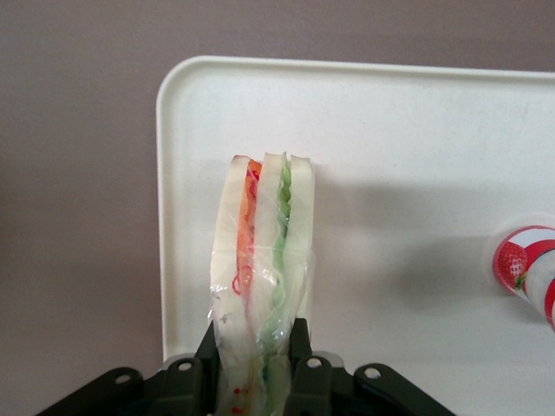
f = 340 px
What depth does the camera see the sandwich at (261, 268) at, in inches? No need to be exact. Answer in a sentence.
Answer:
The depth of the sandwich at (261, 268) is 6 in.
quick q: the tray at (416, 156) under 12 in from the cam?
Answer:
yes
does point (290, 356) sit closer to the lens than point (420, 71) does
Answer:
yes
